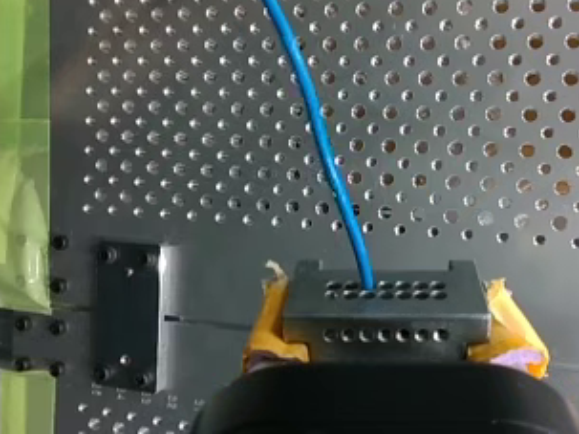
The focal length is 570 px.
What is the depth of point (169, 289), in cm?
38.4
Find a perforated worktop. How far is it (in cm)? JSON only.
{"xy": [560, 119], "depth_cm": 31.9}
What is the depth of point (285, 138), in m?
0.36
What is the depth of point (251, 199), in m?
0.37
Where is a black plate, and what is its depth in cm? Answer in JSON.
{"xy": [130, 314], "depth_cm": 38.6}
